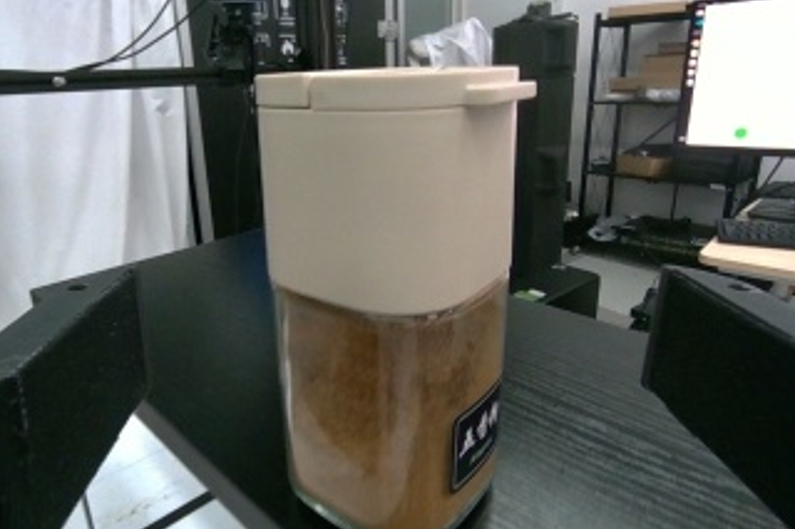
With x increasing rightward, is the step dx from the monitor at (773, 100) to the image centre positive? no
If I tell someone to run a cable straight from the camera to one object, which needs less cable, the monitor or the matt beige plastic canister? the matt beige plastic canister
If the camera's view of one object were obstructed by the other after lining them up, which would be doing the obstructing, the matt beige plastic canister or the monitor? the matt beige plastic canister
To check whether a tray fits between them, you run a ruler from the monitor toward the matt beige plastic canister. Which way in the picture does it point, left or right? left
